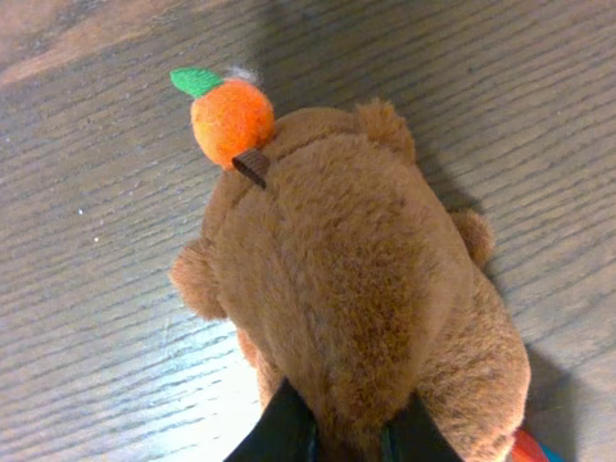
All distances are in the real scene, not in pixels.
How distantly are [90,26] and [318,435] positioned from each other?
15.2 cm

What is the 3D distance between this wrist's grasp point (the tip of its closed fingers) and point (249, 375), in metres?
0.077

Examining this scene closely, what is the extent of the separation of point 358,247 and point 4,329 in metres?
0.156

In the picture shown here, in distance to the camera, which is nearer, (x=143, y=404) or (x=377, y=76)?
(x=377, y=76)

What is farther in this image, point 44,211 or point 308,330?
point 44,211

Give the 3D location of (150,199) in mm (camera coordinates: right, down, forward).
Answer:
(-56, -11, 155)

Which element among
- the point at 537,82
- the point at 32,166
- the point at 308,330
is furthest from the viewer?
the point at 32,166

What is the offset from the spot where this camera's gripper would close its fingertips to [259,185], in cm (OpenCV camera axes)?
(-1.9, -4.5, 0.3)

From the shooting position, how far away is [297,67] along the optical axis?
14.3cm

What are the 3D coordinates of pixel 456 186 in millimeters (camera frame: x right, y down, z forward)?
(53, -16, 144)

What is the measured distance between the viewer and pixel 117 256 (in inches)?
6.28

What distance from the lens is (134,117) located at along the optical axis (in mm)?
151

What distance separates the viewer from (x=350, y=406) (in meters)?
0.067

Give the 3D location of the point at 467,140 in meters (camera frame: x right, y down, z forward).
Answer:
(0.056, -0.032, 0.141)

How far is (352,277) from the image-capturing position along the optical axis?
79 mm

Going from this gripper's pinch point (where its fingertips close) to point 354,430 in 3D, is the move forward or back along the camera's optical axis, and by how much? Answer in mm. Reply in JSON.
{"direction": "back", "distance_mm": 32}

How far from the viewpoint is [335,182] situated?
9.1 centimetres

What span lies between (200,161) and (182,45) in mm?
39

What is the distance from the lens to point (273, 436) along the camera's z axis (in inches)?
2.40

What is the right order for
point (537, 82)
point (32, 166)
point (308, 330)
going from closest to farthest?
point (308, 330), point (537, 82), point (32, 166)

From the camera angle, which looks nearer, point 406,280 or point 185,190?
point 406,280

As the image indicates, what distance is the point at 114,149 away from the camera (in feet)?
0.504

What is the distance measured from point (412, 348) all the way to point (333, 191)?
0.118 ft

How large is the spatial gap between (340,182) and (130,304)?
109 millimetres

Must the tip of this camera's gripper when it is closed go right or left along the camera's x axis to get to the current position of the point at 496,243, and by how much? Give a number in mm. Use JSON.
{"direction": "right", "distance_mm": 60}

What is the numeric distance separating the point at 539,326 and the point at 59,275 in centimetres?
18.1

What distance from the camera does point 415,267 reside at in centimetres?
8.1
